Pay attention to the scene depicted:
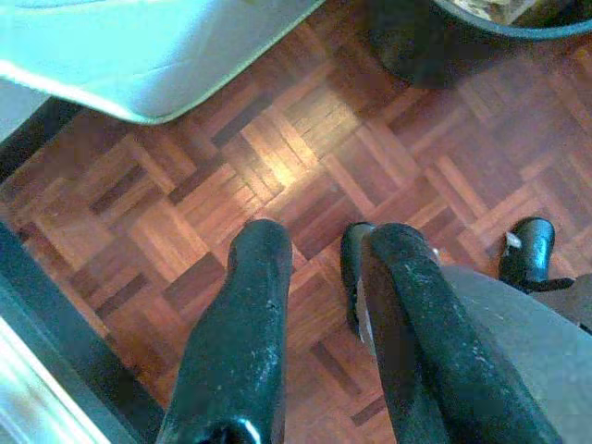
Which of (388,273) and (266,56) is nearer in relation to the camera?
(388,273)

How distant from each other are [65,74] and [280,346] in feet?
1.282

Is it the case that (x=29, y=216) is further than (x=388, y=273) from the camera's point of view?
Yes

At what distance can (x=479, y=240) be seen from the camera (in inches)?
24.54

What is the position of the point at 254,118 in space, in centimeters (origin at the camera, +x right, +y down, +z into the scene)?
(-6.7, -18.0, 62.7)

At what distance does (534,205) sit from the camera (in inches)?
24.11

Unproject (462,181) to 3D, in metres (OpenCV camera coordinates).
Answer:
(0.282, -0.074, 0.620)

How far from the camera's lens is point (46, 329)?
619 mm

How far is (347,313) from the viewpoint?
0.640 metres

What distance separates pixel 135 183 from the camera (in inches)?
25.69

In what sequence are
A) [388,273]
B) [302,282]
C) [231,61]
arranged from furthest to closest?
1. [302,282]
2. [231,61]
3. [388,273]

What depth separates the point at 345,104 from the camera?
61.7 centimetres

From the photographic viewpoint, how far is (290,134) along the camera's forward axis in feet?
2.056

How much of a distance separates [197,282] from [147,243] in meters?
0.112

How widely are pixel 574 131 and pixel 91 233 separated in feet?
2.759

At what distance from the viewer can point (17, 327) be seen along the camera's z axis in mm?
589

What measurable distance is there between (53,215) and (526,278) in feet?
2.687

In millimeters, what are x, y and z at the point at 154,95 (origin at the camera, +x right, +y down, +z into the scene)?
(-183, -170, 485)

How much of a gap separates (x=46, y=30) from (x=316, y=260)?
0.471 m

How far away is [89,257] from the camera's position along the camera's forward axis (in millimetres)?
672

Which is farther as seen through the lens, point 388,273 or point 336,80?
point 336,80

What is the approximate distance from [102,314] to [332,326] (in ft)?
1.372

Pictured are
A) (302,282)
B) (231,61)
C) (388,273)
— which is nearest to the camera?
(388,273)
